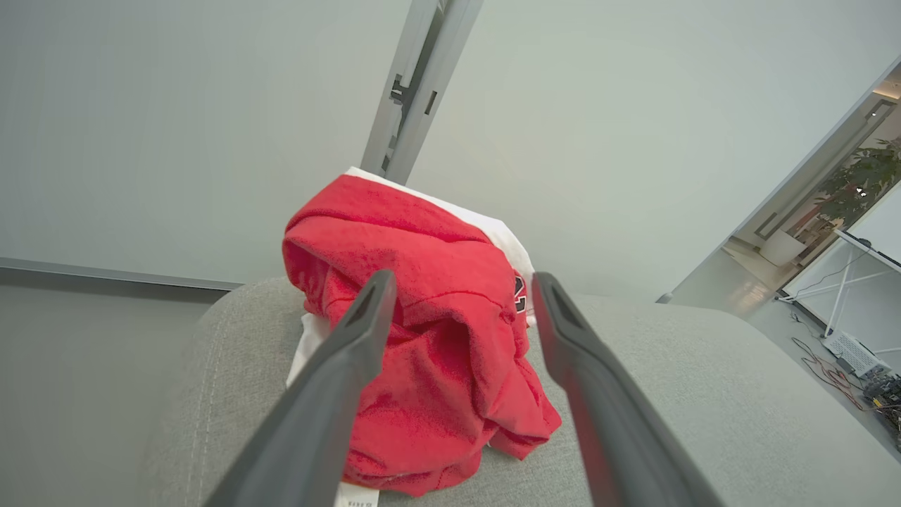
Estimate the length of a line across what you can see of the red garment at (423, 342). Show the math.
Physical span ≈ 19.6 cm
Edges: (379, 184), (462, 480)
Span in the image = √((462 - 379)² + (480 - 184)²) = 307 px
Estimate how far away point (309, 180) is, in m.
0.542
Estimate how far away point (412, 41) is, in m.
0.465
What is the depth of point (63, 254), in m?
0.494
